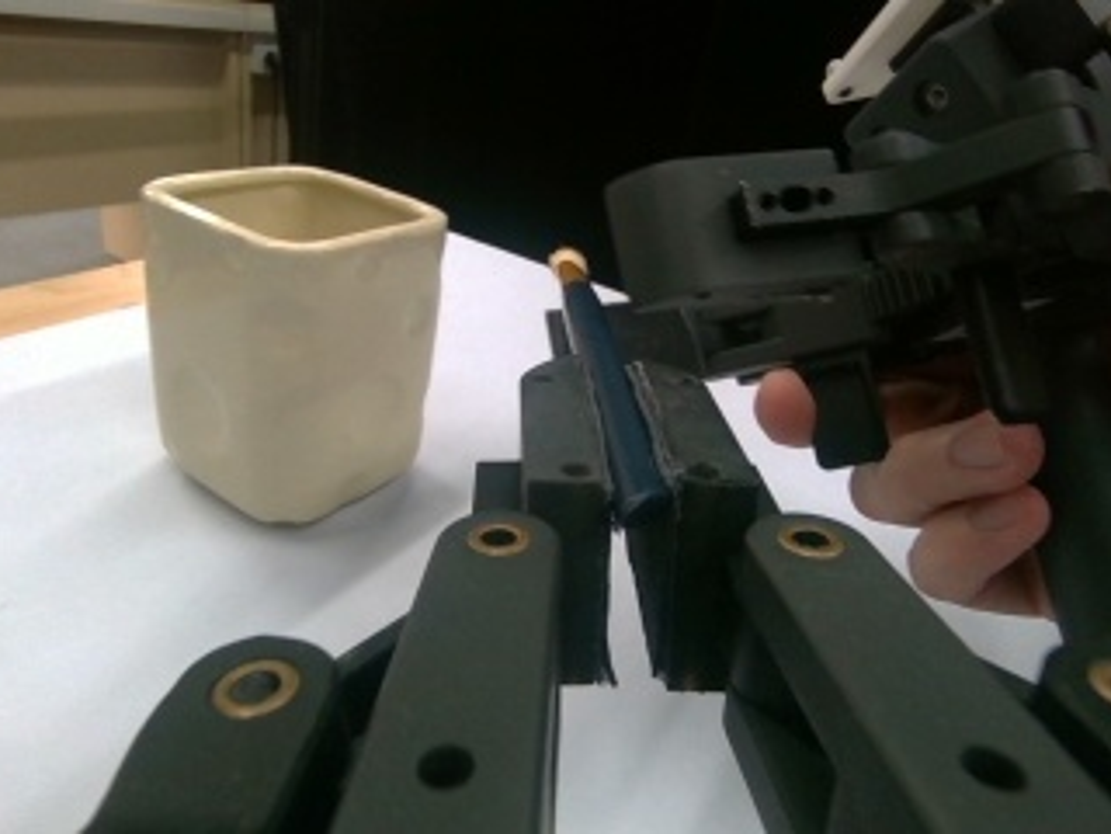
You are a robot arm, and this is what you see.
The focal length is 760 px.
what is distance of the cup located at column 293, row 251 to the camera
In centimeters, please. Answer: 21.9 cm
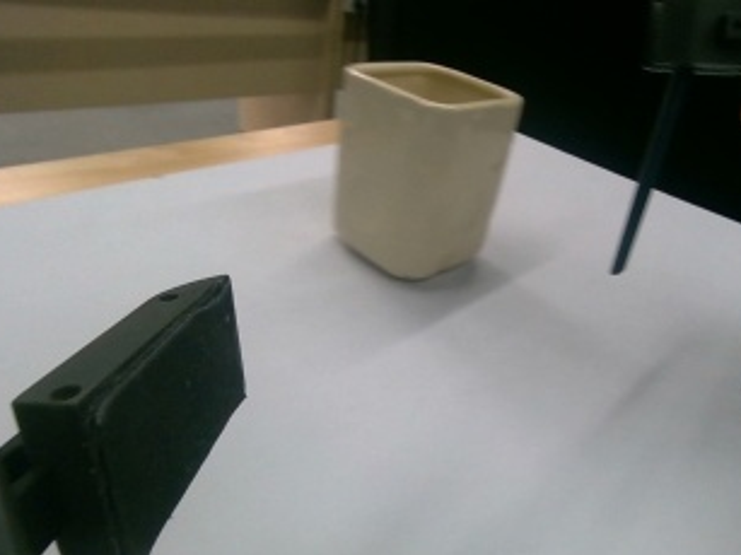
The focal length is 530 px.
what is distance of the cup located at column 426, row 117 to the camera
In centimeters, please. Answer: 26.0 cm
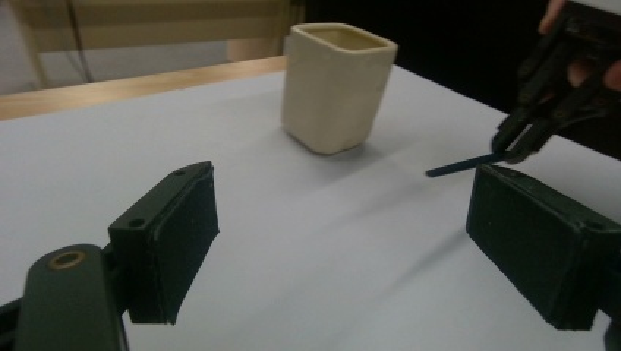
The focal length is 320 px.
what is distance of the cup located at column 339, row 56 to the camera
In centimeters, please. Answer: 26.3 cm
